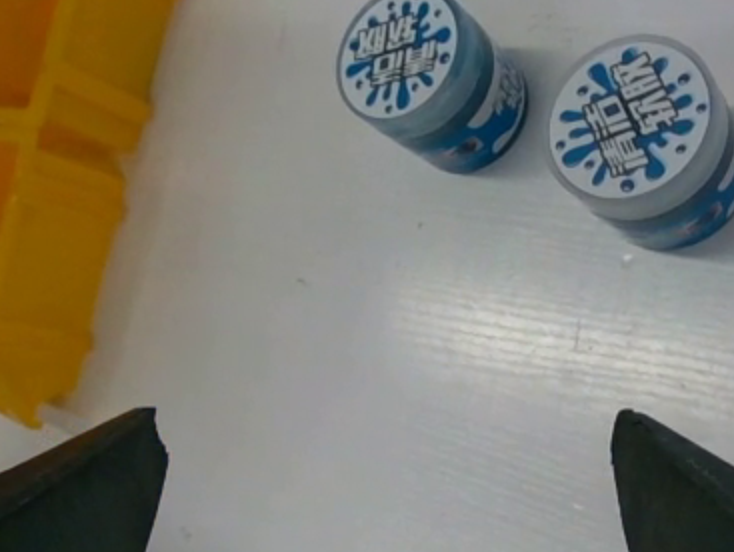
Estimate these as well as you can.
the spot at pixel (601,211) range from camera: 28.8 centimeters
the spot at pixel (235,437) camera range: 44.2 centimeters
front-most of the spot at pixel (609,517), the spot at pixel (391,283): the spot at pixel (609,517)
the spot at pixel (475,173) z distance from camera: 39.0 centimeters
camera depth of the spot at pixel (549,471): 33.7 centimeters
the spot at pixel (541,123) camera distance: 37.5 centimeters
